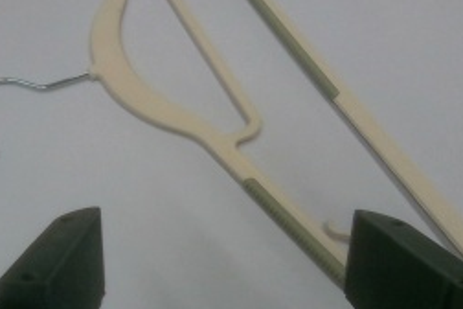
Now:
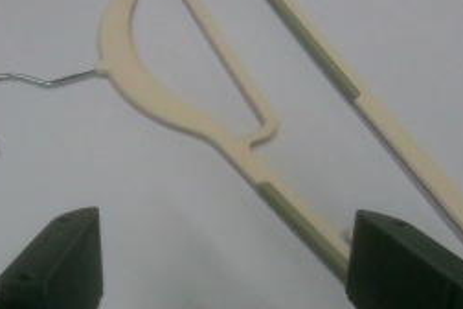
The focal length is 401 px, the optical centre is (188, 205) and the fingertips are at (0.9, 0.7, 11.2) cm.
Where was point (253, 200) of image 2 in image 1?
[241, 197]
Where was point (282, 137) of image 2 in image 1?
[266, 135]
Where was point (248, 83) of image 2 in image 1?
[233, 84]
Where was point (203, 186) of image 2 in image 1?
[193, 184]
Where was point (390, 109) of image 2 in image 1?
[368, 107]
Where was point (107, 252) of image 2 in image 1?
[106, 249]
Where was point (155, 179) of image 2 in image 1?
[148, 178]
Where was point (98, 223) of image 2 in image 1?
[100, 223]
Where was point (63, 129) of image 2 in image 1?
[59, 131]
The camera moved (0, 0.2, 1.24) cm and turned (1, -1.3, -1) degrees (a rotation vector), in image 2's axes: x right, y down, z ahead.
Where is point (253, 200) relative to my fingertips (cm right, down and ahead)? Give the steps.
Match in image 1: (241, 197)
Lens distortion: small
Corrected for the turn = (241, 197) rotated by (-1, 1.3, 1) degrees = (250, 205)
Parallax in y = 205 − 200 = 5 px, too small to triangulate
Depth ≈ 19.2 cm
Right of the camera = (x − centre x) × depth / focal length = (253 − 188) × 19.2 / 401 = 3.1 cm
Down from the camera = (y − centre y) × depth / focal length = (200 − 205) × 19.2 / 401 = -0.2 cm
Offset = (right, down, depth) − fingertips = (3.1, -0.2, 19.2) − (0.9, 0.7, 11.2) = (2.2, -0.9, 8.0) cm
Between the fingers? no
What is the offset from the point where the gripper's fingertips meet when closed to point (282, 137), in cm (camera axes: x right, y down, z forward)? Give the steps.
Match in image 1: (266, 135)
Lens distortion: small
Corrected for the turn = (266, 135) rotated by (-1, 1.3, 1) degrees = (276, 143)
Parallax in x = 276 − 282 = -6 px, too small to triangulate
Depth ≈ 20.8 cm
Right of the camera = (x − centre x) × depth / focal length = (282 − 188) × 20.8 / 401 = 4.9 cm
Down from the camera = (y − centre y) × depth / focal length = (137 − 205) × 20.8 / 401 = -3.5 cm
Offset = (right, down, depth) − fingertips = (4.9, -3.5, 20.8) − (0.9, 0.7, 11.2) = (4.0, -4.2, 9.6) cm
Between the fingers? no
